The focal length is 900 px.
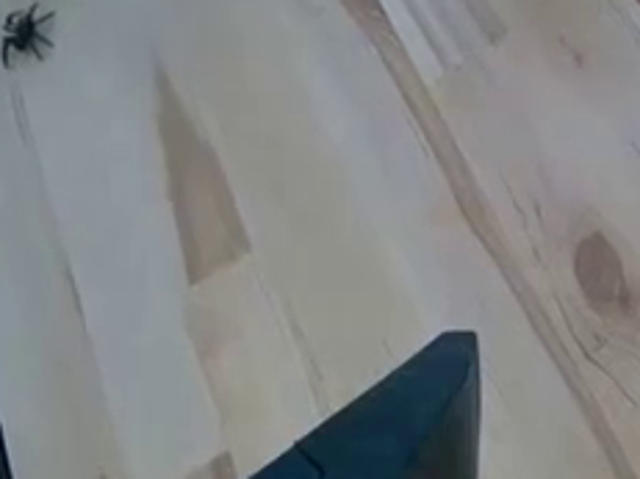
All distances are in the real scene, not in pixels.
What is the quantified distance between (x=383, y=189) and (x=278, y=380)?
83mm

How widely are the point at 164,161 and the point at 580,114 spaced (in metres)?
0.189

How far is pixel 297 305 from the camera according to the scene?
364 mm

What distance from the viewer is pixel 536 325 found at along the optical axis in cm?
31.0

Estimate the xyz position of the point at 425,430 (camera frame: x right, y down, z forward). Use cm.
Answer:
(0.9, 1.6, 7.7)

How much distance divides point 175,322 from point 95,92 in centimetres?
13.1

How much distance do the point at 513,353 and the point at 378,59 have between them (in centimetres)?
14.1

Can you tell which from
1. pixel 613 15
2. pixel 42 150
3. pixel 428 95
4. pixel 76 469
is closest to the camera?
pixel 613 15

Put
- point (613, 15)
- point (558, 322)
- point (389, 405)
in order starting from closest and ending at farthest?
1. point (389, 405)
2. point (558, 322)
3. point (613, 15)

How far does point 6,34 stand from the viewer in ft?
1.661

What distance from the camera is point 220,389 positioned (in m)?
0.371

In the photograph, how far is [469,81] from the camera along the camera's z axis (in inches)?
13.91

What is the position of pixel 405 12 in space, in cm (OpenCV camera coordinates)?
(3.7, -9.6, 38.0)

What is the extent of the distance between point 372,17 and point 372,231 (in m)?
0.097

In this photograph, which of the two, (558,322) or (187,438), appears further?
(187,438)

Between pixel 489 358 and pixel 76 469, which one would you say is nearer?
pixel 489 358

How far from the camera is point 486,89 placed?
0.349m

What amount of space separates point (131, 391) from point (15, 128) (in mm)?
160

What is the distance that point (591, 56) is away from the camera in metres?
0.328

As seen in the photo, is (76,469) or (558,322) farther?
(76,469)

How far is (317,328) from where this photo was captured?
0.356 meters

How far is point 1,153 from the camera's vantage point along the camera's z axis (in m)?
0.478

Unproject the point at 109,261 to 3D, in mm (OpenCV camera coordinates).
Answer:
(-86, 9, 421)
